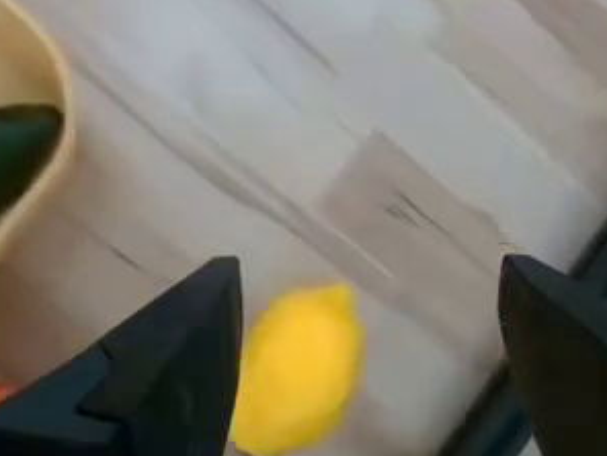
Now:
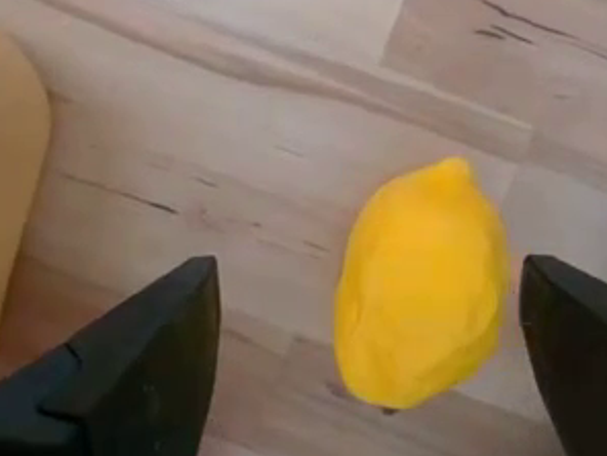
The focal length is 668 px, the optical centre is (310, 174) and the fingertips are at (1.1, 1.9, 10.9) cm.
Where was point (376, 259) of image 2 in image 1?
[277, 338]
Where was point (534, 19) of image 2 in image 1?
[424, 211]
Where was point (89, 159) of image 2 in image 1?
[86, 206]
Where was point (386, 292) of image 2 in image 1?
[276, 366]
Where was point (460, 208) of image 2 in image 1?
[342, 323]
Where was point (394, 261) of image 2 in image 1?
[288, 345]
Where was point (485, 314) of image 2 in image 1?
[338, 398]
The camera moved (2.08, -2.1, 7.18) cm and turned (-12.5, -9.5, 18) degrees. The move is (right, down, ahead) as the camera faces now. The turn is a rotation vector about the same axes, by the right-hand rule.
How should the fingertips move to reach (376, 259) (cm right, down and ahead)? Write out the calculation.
In image 1: (277, 338)
Lens distortion: small
With the camera's turn undone = (277, 338) rotated by (12.5, 9.5, -18) degrees = (415, 177)
Shift in y = 177 - 259 = -82 px
Pixels from centre = 177 - 174 = 3 px
Depth = (focal length * move down - pixels from centre * move ahead) / shift = (668 * (-2.1) - 3 * 7.18) / (-82) = (-1402.8 - 21.54) / (-82) = -1424.34 / (-82) = 17.4 cm
Right of the camera = (x - centre x) * depth / focal length = (376 - 310) * 17.4 / 668 = 1.7 cm
Down from the camera = (y - centre y) * depth / focal length = (259 - 174) * 17.4 / 668 = 2.2 cm
Offset = (right, down, depth) - fingertips = (1.7, 2.2, 17.4) - (1.1, 1.9, 10.9) = (0.6, 0.3, 6.5) cm
Between the fingers? no
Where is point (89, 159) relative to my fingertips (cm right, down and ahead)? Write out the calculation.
In image 1: (86, 206)
Lens distortion: small
With the camera's turn undone = (86, 206) rotated by (12.5, 9.5, -18) degrees = (199, 112)
Shift in x = 199 - 89 = 110 px
Pixels from centre = 199 - 310 = -111 px
Depth = (focal length * move right - pixels from centre * move ahead) / shift = (668 * 2.08 - (-111) * 7.18) / 110 = (1389.44 - (-796.98)) / 110 = 2186.42 / 110 = 19.9 cm
Right of the camera = (x - centre x) * depth / focal length = (89 - 310) * 19.9 / 668 = -6.6 cm
Down from the camera = (y - centre y) * depth / focal length = (159 - 174) * 19.9 / 668 = -0.4 cm
Offset = (right, down, depth) - fingertips = (-6.6, -0.4, 19.9) - (1.1, 1.9, 10.9) = (-7.7, -2.3, 9.0) cm
Between the fingers? no
